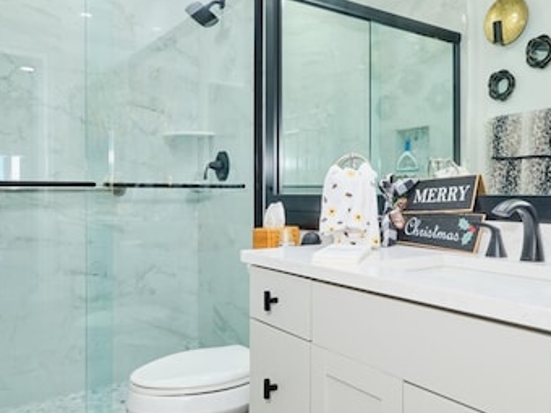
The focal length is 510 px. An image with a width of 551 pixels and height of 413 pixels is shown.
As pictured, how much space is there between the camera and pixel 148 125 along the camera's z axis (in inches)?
98.8

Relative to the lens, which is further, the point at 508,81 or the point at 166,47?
the point at 166,47

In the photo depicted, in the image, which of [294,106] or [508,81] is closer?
[508,81]

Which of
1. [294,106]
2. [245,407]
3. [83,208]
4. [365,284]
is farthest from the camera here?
[83,208]

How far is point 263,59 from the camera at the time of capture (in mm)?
2345

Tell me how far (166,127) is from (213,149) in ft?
0.84

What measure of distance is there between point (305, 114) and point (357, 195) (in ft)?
2.67

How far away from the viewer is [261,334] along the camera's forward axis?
141 centimetres

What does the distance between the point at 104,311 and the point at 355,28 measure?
1.78 m

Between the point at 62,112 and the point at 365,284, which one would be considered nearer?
the point at 365,284

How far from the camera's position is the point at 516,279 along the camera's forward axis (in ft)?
3.44

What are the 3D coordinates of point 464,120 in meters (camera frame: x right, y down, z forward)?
(0.55, -0.25, 1.41)

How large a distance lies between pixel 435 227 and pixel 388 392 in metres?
0.60

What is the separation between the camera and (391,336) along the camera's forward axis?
972 mm

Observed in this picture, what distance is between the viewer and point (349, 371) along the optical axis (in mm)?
1076

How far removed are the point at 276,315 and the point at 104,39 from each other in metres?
1.78

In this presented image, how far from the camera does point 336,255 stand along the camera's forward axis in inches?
49.4

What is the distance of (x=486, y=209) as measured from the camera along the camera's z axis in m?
1.33

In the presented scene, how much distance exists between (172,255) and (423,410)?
81.1 inches

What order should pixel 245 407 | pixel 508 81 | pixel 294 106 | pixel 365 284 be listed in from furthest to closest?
1. pixel 294 106
2. pixel 245 407
3. pixel 508 81
4. pixel 365 284

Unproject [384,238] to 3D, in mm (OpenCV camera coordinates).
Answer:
(342, 99, 1550)

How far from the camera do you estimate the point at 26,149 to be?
8.44 ft

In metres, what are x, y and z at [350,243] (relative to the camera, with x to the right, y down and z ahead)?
(0.21, 0.10, 1.41)
